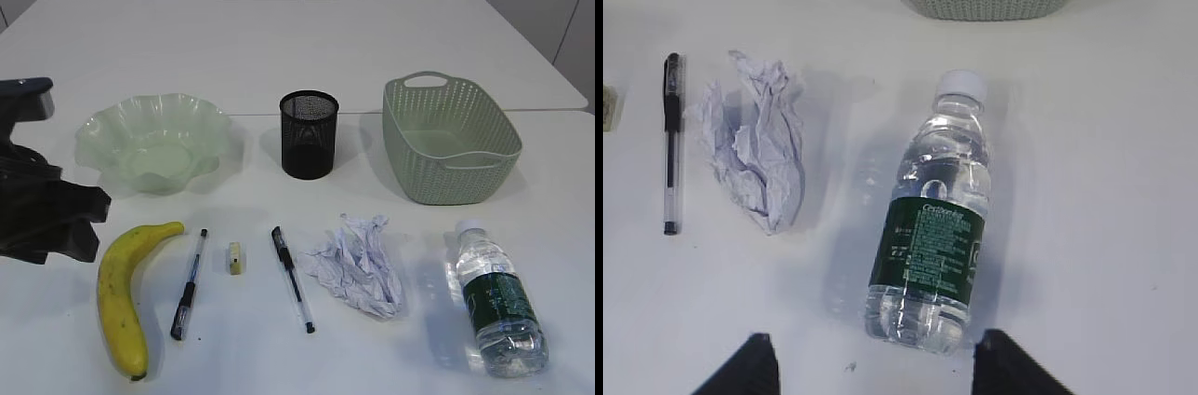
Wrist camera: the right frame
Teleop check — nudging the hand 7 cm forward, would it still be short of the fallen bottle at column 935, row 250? Yes
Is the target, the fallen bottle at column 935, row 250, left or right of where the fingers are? right
